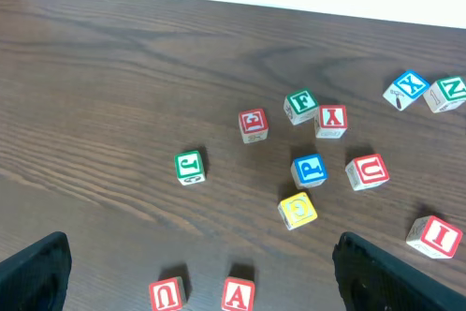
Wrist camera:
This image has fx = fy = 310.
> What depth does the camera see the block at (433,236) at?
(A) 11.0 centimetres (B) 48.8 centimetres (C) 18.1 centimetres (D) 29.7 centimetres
(D)
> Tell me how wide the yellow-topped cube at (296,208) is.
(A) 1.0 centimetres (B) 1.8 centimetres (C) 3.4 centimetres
(C)
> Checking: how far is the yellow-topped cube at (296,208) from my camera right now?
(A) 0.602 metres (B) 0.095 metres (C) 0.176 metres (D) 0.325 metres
(D)
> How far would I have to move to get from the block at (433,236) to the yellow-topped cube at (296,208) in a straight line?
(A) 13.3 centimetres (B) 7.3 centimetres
(A)
